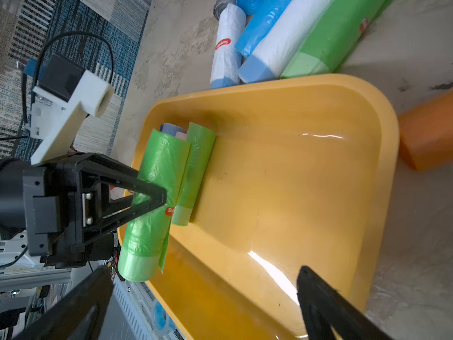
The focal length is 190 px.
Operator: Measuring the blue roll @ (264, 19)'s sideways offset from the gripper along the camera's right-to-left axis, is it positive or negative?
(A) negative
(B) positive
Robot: (A) negative
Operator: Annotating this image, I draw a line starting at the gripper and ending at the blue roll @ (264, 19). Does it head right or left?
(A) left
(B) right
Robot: (B) right
